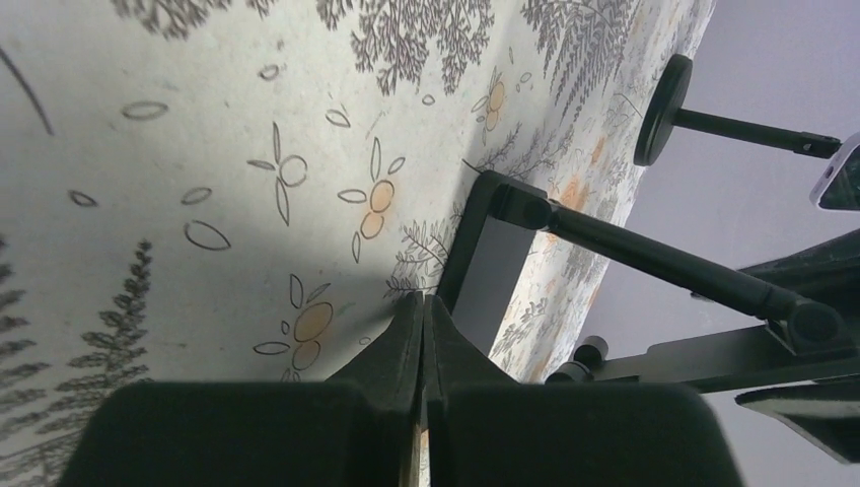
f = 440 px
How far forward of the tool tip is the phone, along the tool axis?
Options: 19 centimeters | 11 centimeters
19 centimeters

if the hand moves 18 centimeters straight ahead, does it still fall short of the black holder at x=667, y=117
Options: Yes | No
Yes

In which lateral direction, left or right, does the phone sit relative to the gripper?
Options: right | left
right

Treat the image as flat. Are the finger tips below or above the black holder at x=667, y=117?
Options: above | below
below

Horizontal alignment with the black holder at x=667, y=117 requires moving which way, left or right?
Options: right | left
right

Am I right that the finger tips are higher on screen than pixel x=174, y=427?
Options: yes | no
yes

